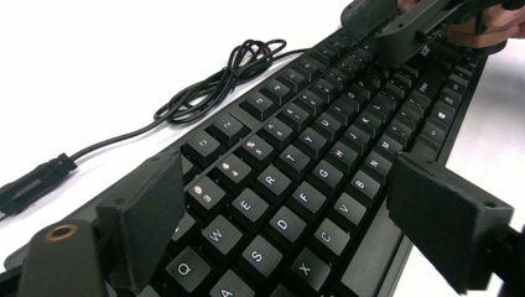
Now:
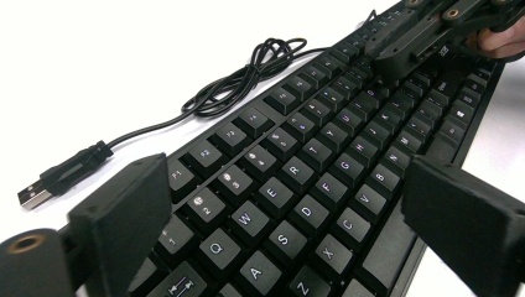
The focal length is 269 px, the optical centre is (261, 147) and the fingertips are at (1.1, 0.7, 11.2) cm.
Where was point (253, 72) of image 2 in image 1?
[229, 76]
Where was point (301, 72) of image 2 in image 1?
[279, 75]
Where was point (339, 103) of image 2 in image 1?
[319, 107]
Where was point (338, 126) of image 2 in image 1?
[317, 132]
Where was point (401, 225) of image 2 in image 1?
[382, 234]
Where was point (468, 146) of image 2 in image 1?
[450, 148]
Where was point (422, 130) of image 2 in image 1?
[404, 133]
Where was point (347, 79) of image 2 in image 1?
[327, 82]
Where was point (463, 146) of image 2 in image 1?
[445, 148]
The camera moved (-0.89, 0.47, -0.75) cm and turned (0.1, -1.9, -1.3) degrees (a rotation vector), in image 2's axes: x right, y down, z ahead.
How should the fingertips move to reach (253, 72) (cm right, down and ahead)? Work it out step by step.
Same point in image 1: (229, 76)
Lens distortion: small
With the camera's turn undone = (229, 76) rotated by (-0.1, 1.9, 1.3) degrees = (240, 76)
Parallax in x = 240 − 253 = -13 px
Pixels from centre = 240 − 261 = -21 px
Depth = (focal length × move right − pixels from centre × move ahead) / parallax = (269 × (-0.89) − (-21) × (-0.75)) / (-13) = (-239.41 − 15.75) / (-13) = -255.16 / (-13) = 19.6 cm
Right of the camera = (x − centre x) × depth / focal length = (253 − 261) × 19.6 / 269 = -0.6 cm
Down from the camera = (y − centre y) × depth / focal length = (72 − 147) × 19.6 / 269 = -5.5 cm
From the fingertips = (right, down, depth) − fingertips = (-0.6, -5.5, 19.6) − (1.1, 0.7, 11.2) = (-1.7, -6.2, 8.4) cm
Is that point where the fingertips would close? no
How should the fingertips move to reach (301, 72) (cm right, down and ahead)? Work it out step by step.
Same point in image 1: (279, 75)
Lens distortion: small
With the camera's turn undone = (279, 75) rotated by (-0.1, 1.9, 1.3) degrees = (290, 76)
Parallax in x = 290 − 301 = -11 px
Pixels from centre = 290 − 261 = 29 px
Depth = (focal length × move right − pixels from centre × move ahead) / parallax = (269 × (-0.89) − 29 × (-0.75)) / (-11) = (-239.41 − (-21.75)) / (-11) = -217.66 / (-11) = 19.8 cm
Right of the camera = (x − centre x) × depth / focal length = (301 − 261) × 19.8 / 269 = 2.9 cm
Down from the camera = (y − centre y) × depth / focal length = (72 − 147) × 19.8 / 269 = -5.5 cm
From the fingertips = (right, down, depth) − fingertips = (2.9, -5.5, 19.8) − (1.1, 0.7, 11.2) = (1.8, -6.2, 8.6) cm
Is that point where the fingertips would close? no
